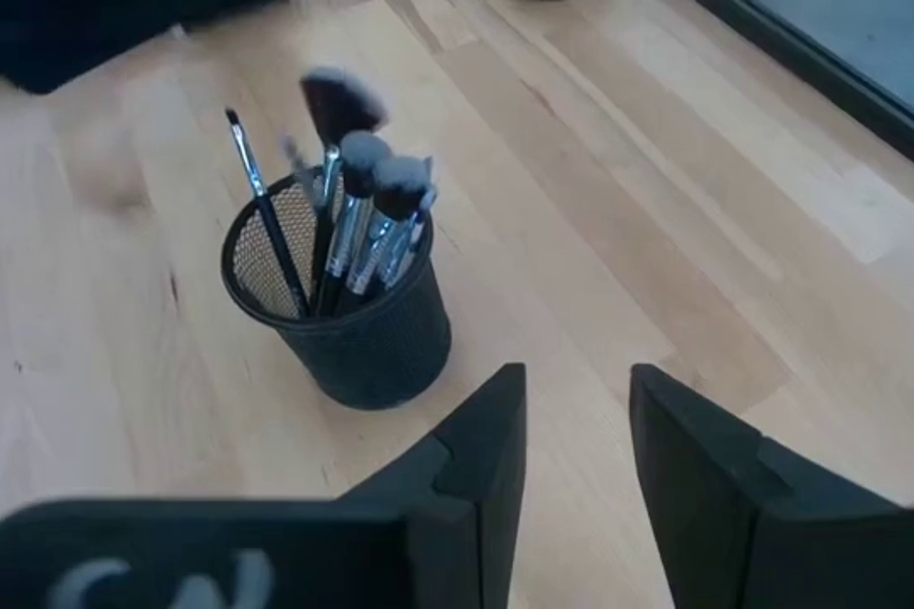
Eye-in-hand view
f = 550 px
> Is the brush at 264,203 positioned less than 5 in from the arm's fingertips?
no
